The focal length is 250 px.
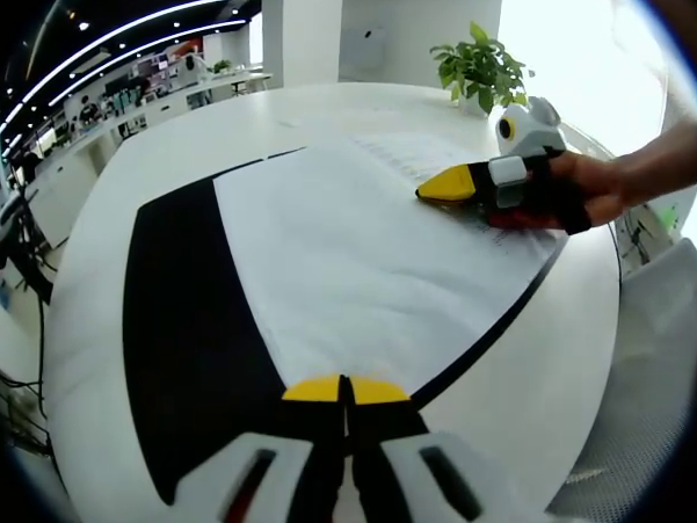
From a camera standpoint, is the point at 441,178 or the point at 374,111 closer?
the point at 441,178

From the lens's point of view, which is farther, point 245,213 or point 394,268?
point 245,213

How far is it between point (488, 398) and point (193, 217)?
11.41 inches

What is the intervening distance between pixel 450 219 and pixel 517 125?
0.127 meters

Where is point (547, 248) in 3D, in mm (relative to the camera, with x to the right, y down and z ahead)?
(210, -14, 194)

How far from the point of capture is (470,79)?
1.943ft

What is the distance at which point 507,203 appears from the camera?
0.589 ft

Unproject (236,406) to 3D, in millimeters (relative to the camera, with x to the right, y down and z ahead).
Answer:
(-60, 78, 105)

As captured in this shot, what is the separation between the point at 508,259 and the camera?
0.592 feet

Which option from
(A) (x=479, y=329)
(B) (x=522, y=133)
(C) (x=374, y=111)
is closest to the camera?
(A) (x=479, y=329)

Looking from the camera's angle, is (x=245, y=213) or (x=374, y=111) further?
(x=374, y=111)

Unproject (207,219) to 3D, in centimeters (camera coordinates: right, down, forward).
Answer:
(-13.7, -4.1, 20.6)

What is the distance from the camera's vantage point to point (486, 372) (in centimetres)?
12.4

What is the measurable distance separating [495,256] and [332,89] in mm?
853

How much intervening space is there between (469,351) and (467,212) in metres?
0.143

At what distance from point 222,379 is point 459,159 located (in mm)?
385

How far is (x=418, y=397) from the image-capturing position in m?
0.115

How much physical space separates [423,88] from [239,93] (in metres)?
4.416

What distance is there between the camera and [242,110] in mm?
521

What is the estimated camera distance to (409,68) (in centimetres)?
213.1

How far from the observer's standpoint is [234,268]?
0.169 metres

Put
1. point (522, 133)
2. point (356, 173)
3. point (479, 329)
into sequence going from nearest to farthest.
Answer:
point (479, 329)
point (522, 133)
point (356, 173)

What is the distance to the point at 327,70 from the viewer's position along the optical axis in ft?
7.368
